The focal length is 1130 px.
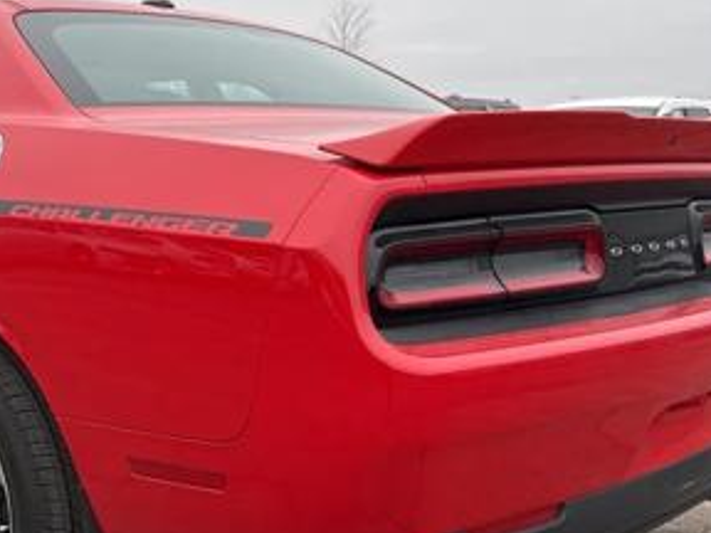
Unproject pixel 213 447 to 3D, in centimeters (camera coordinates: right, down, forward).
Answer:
(-23, 30, 181)

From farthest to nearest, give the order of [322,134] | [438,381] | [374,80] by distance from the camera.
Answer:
[374,80]
[322,134]
[438,381]

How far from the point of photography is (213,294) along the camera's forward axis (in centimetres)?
178

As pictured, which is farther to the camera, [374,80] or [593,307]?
[374,80]

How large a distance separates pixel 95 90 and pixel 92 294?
62cm

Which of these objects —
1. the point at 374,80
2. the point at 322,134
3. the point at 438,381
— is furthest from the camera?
the point at 374,80

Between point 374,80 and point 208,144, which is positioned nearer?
point 208,144

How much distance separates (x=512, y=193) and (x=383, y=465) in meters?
0.55

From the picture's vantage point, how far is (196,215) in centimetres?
184

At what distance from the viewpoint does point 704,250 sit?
8.10 feet

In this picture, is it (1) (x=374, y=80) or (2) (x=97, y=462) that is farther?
(1) (x=374, y=80)

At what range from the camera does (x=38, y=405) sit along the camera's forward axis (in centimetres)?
210

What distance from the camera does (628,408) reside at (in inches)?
82.1

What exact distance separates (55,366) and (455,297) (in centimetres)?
73

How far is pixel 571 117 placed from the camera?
2.06m

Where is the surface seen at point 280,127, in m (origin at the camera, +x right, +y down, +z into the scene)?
(-0.15, -0.27, 2.22)

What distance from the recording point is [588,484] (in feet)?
6.74

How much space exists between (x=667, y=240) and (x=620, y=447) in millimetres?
464

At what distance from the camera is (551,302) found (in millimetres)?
2051

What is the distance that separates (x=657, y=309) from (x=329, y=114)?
2.84ft

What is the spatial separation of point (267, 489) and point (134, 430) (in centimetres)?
27

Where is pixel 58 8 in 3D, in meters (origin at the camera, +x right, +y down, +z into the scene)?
(-0.74, -0.64, 2.76)

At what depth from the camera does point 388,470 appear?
1721mm
